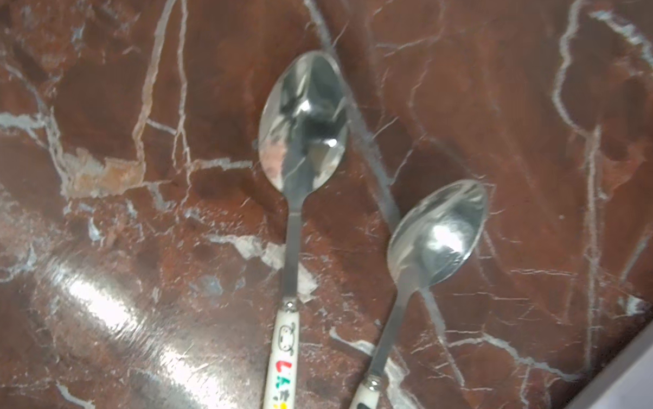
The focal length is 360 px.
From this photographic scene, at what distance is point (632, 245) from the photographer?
21.4 centimetres

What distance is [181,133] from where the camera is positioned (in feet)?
0.489

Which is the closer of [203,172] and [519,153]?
[203,172]

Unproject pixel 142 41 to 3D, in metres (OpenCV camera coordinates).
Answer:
(-0.075, -0.062, 0.142)

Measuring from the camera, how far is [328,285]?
0.568 feet

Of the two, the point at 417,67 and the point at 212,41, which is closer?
the point at 212,41

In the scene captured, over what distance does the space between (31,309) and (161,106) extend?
0.101 meters

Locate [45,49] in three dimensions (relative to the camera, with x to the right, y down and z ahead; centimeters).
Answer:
(-11.2, -5.8, 13.2)

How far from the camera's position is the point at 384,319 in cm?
18.2

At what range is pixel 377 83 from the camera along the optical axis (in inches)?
6.72

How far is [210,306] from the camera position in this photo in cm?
15.8

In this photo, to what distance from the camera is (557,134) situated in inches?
7.73

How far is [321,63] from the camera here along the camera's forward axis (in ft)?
0.456

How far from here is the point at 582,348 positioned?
21.4 cm

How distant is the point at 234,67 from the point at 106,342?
127mm

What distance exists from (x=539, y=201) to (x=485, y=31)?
0.079 meters

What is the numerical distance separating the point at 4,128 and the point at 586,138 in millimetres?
260

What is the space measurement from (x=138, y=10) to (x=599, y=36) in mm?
204

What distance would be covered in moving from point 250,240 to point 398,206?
0.070 meters

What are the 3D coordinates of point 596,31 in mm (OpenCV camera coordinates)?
(118, -72, 196)

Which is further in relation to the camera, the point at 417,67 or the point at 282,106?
the point at 417,67
